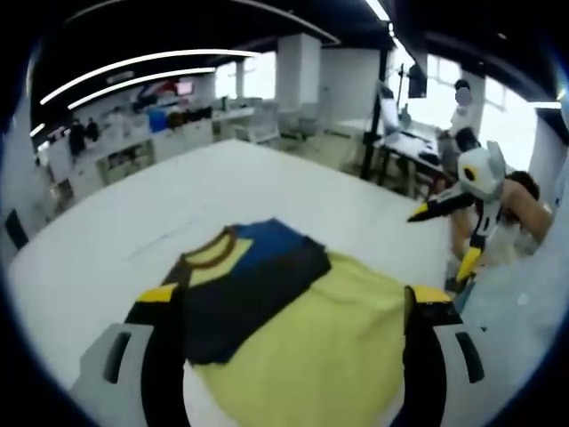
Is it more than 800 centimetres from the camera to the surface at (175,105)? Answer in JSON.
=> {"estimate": false}
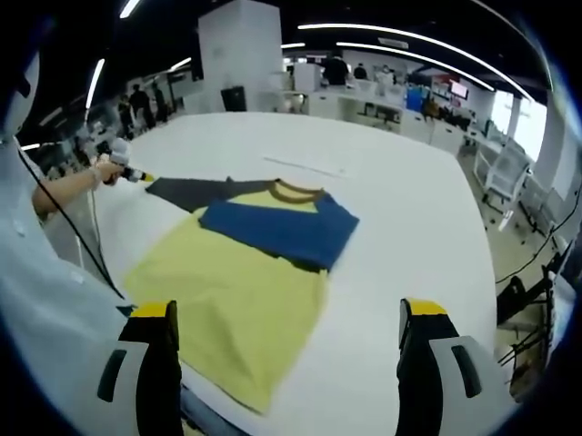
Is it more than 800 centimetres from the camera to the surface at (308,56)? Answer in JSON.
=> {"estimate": false}
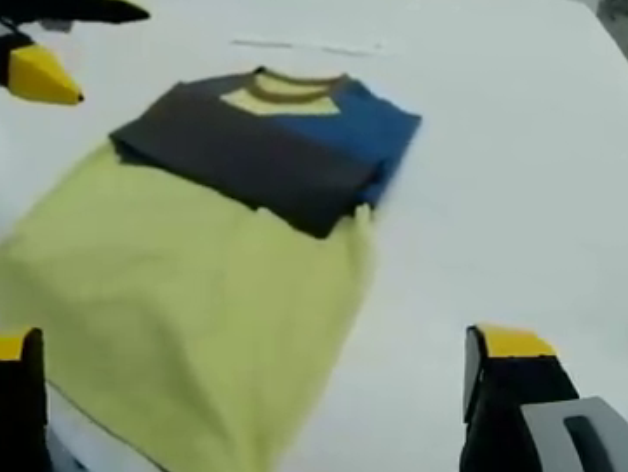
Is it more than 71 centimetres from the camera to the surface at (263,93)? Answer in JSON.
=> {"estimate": false}
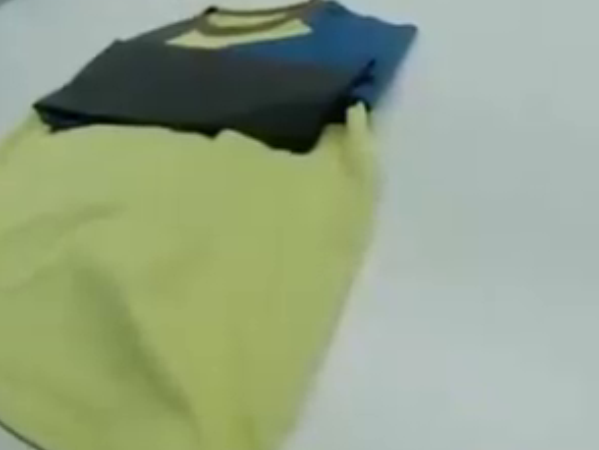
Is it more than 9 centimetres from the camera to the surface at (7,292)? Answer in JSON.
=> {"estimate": true}
